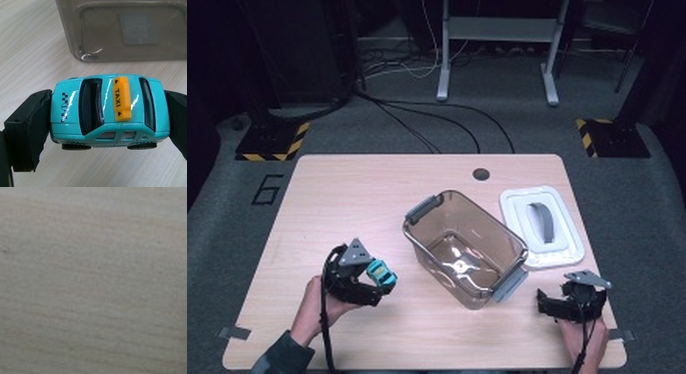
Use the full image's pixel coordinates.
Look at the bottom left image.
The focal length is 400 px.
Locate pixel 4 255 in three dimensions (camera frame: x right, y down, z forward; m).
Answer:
(-0.024, -0.007, 0.105)

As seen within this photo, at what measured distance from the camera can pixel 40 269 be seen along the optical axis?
106mm

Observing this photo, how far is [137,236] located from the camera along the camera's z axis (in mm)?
115

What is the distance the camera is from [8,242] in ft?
0.351

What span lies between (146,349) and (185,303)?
0.017 metres

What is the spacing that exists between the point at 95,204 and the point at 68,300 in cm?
3.1

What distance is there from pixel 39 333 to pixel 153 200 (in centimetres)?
5.3

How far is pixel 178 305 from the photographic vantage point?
0.109m

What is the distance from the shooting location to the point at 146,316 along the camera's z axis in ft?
0.349

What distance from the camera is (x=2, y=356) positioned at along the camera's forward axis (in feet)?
0.313

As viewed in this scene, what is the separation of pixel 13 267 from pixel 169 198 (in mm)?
51

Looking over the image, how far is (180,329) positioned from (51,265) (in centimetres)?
3.6

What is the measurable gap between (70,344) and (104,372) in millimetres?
10

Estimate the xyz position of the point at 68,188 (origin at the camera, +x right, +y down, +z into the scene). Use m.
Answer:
(-0.008, -0.028, 0.117)

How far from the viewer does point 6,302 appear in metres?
0.101

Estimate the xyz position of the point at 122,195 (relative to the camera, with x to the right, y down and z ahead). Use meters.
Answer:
(0.008, -0.025, 0.120)

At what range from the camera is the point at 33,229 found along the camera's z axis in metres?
0.110

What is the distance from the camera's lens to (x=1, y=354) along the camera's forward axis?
9.5cm
